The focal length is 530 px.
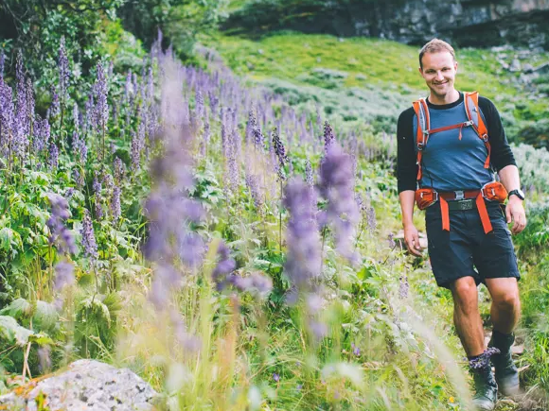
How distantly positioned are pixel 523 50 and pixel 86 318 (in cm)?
3318

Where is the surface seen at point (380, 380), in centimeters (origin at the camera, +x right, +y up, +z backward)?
(53, -88, -262)

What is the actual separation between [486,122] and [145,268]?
2412mm

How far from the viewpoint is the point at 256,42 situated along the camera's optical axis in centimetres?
2840

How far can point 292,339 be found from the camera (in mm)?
3192

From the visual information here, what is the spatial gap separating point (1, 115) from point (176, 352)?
2111 millimetres

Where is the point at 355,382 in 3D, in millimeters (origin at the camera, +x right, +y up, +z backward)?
(366, -799, -2370)

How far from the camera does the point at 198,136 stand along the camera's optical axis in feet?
20.0

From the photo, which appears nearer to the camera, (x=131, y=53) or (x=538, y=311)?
(x=538, y=311)

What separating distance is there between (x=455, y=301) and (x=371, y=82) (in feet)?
63.5

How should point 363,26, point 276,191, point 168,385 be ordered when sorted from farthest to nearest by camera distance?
point 363,26 → point 276,191 → point 168,385

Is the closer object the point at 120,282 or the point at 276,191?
the point at 120,282

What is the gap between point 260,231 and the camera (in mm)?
4185

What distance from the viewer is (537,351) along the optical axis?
3911mm

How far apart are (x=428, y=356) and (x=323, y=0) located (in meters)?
32.6

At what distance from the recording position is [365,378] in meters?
2.75

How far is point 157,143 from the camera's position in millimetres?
4716

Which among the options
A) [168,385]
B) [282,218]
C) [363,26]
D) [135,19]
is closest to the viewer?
[168,385]

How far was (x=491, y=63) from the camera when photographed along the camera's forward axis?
2745 centimetres

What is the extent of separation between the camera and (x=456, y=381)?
2.51m

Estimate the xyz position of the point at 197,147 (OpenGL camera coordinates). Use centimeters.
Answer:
(-86, 64, -588)

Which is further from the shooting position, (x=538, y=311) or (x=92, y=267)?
(x=538, y=311)

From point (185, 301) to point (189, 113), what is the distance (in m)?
3.70
